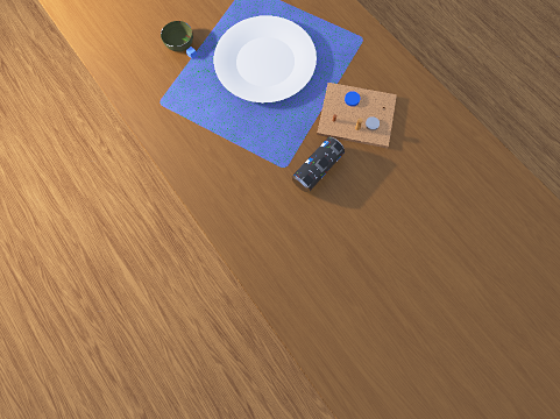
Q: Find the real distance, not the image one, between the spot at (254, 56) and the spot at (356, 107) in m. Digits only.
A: 0.30
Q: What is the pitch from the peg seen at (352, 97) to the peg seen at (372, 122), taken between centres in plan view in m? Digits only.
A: 0.08
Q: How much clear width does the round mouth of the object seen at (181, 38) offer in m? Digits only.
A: 0.08
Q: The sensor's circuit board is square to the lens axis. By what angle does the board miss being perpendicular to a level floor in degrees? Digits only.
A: 74
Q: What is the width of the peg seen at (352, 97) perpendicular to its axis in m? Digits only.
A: 0.04
